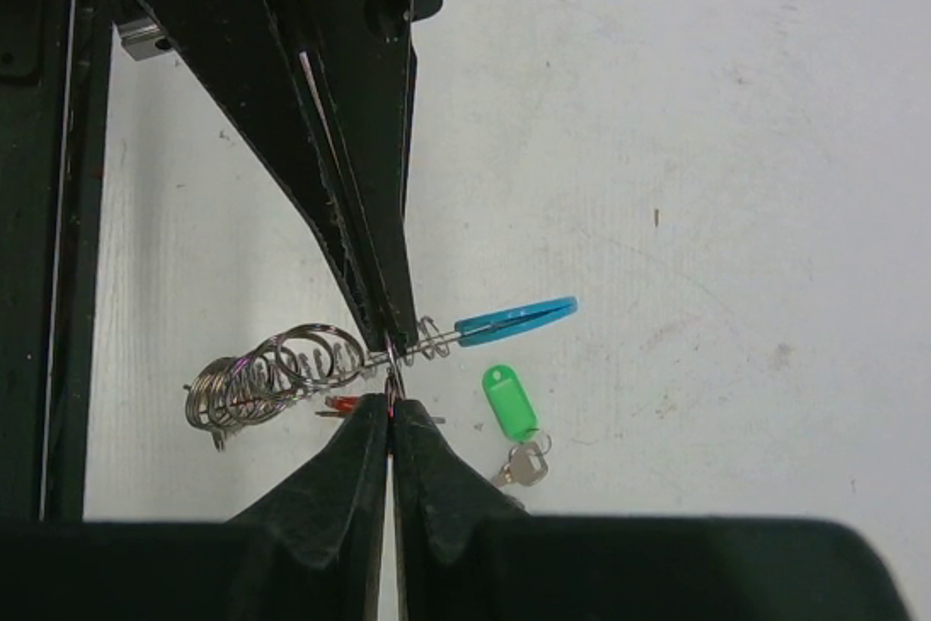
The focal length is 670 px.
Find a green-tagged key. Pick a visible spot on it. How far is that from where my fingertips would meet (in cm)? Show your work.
Where the fingertips would meet: at (389, 414), depth ≈ 14.9 cm
Green-tagged key: at (511, 404), depth ≈ 40.8 cm
Ahead = object depth - fingertip depth = 40.8 - 14.9 = 25.9 cm
Right of the fingertips ≈ 6.9 cm
Down from the fingertips ≈ 2.7 cm
Distance = √(ahead² + right² + down²) = √(25.9² + 6.9² + 2.7²) = 26.9 cm
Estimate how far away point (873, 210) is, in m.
0.48
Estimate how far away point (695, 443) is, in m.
0.44
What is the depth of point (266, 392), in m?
0.17
